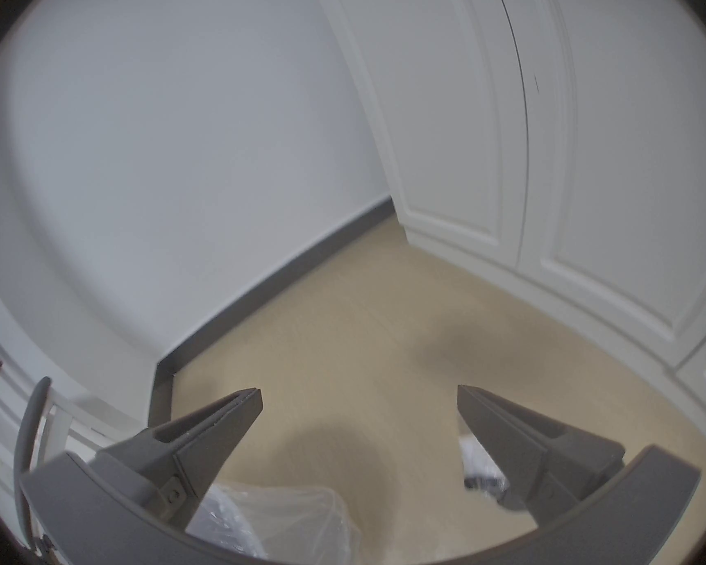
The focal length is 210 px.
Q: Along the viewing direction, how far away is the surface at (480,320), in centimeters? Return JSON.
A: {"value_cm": 44.1}
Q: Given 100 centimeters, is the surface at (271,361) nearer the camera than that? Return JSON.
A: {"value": true}
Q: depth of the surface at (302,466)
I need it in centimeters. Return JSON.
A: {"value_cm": 33.8}
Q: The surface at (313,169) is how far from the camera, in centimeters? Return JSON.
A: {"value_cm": 66.1}
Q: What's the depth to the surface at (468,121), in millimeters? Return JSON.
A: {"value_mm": 282}
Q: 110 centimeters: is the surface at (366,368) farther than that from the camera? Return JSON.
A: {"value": false}
